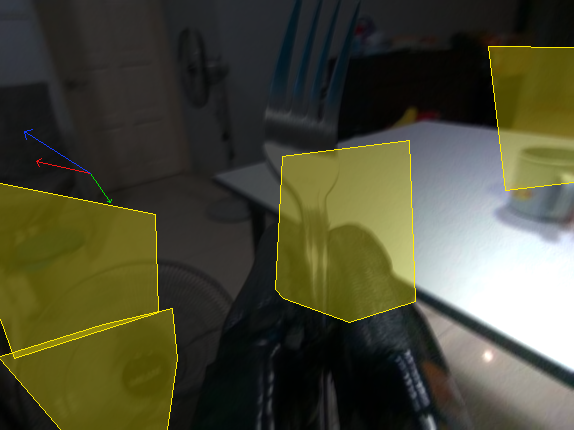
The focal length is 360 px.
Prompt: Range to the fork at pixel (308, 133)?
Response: 11.3 cm

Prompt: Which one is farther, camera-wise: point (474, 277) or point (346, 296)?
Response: Point (474, 277)

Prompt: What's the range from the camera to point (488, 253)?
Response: 41.4 cm

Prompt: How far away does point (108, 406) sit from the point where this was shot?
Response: 66.4 cm

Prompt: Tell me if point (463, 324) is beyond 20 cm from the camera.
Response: Yep

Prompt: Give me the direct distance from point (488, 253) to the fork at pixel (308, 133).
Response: 38.0 cm

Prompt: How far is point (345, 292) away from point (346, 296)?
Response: 0.1 cm

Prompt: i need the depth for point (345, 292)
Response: 6.8 cm

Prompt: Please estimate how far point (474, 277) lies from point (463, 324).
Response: 6.8 cm

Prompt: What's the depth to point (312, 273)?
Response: 8.0 cm

